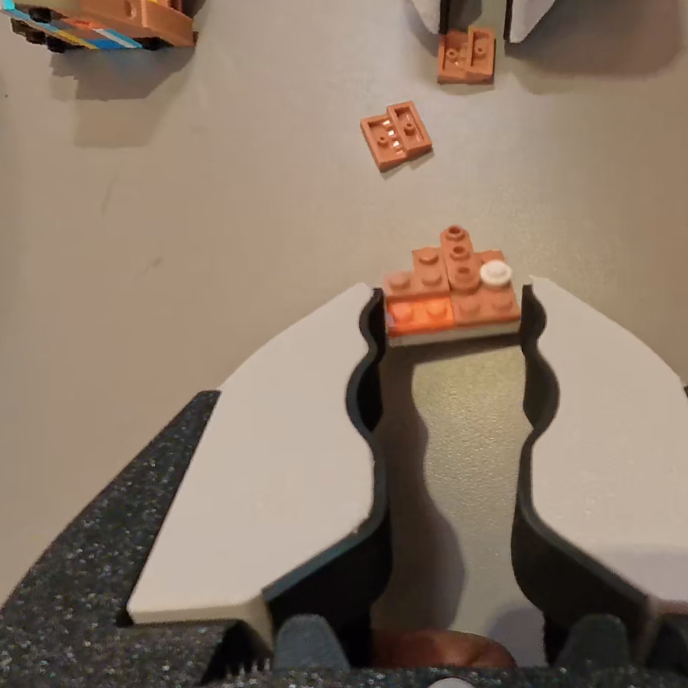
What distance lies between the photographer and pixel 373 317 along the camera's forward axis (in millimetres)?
120

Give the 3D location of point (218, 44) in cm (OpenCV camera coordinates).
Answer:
(-3.7, -9.7, 19.3)

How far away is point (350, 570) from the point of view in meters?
0.072

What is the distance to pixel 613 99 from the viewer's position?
150mm

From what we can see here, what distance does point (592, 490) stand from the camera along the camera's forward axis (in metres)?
0.071

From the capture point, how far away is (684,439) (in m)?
0.075

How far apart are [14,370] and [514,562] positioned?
0.158 m

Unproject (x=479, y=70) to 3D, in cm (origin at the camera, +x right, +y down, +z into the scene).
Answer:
(4.1, -8.0, 15.9)

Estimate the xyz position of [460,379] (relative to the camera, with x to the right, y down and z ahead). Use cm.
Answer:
(3.2, 0.9, 14.5)

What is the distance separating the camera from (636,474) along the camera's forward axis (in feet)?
0.235

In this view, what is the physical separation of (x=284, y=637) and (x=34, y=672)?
2.4 centimetres

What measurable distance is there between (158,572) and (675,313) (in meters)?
0.126

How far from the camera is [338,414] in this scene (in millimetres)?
90

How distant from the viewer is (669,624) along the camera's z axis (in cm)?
5.6

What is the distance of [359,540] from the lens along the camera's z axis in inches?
2.80
